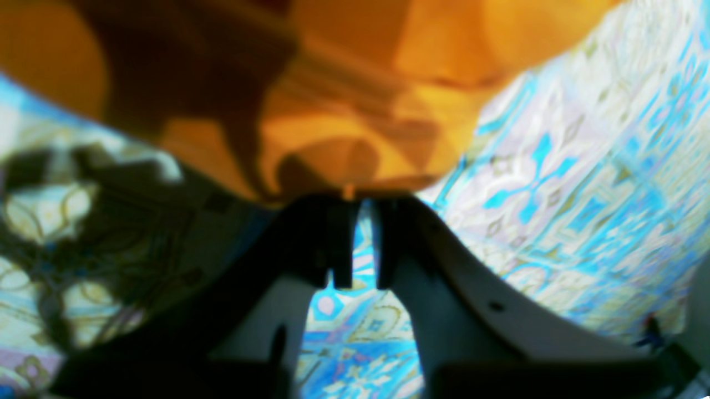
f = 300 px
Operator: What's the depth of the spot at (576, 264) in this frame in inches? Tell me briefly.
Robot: That's 8.4 inches.
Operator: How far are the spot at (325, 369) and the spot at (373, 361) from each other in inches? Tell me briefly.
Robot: That's roughly 1.3 inches.
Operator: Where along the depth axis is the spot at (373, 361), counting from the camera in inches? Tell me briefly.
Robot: That's 7.4 inches.
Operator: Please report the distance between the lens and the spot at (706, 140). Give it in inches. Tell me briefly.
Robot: 6.9 inches.
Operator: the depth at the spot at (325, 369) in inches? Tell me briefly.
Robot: The camera is 6.8 inches from the spot at (325, 369).
